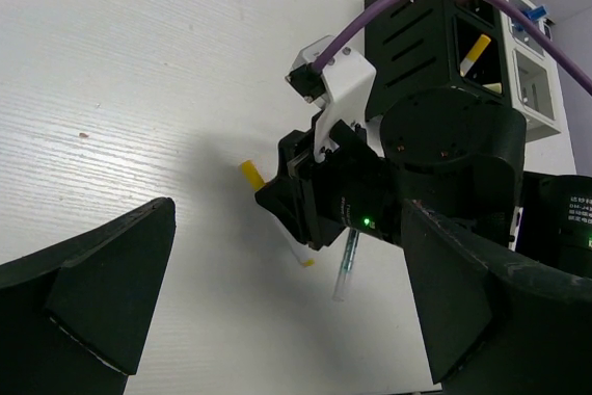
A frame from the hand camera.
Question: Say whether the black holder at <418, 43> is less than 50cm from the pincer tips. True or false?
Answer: True

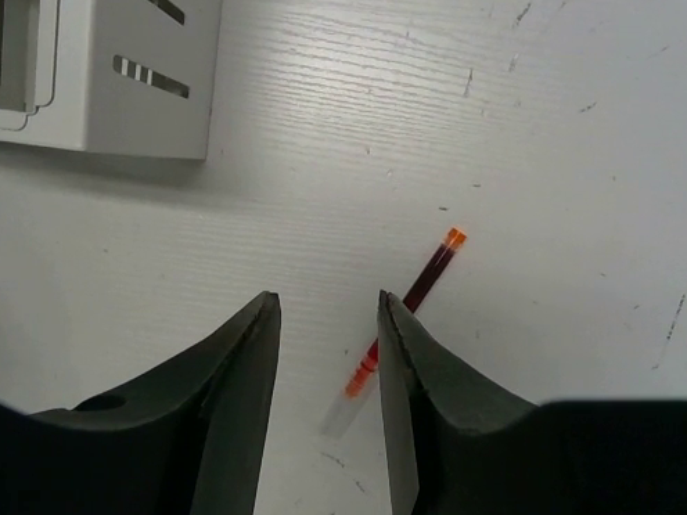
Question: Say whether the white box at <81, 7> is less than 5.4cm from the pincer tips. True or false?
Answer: False

